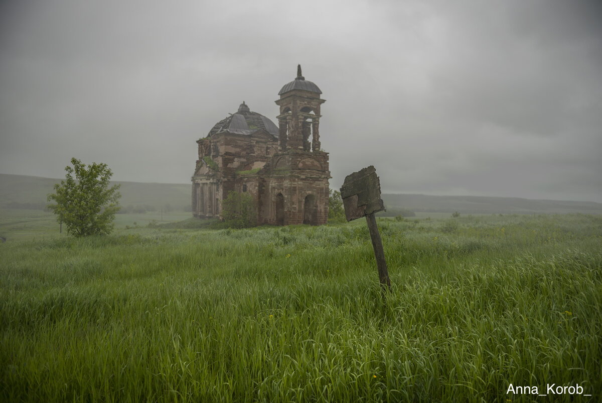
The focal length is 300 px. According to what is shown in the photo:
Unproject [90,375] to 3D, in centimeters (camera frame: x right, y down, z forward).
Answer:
(-184, 152, 260)

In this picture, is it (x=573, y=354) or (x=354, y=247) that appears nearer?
(x=573, y=354)

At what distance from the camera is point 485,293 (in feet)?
13.5

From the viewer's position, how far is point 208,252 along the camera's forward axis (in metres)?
9.70

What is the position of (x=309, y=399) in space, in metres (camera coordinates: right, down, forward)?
(0.07, 1.65, 2.47)

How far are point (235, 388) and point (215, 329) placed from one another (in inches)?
43.1

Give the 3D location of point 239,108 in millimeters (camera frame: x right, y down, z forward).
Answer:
(-7980, -12020, 38531)

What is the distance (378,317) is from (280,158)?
22.5m

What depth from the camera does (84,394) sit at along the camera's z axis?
96.5 inches

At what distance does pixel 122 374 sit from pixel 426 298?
3.52m

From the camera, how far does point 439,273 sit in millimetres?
5289

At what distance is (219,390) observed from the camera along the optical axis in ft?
7.82

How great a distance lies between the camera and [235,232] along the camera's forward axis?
17953 mm

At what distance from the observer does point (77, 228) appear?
48.6ft

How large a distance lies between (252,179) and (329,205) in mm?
9381

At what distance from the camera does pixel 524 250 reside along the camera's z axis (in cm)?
697

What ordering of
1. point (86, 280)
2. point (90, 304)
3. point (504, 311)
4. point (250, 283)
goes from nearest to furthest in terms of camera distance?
point (504, 311)
point (90, 304)
point (250, 283)
point (86, 280)

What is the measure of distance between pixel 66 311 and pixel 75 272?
354 cm

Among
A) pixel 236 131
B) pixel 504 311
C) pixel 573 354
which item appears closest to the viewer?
pixel 573 354

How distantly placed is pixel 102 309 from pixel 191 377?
2.61 m

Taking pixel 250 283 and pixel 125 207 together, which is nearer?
pixel 250 283

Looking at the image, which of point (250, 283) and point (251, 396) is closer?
point (251, 396)

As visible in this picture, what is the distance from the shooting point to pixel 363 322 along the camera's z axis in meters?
3.44
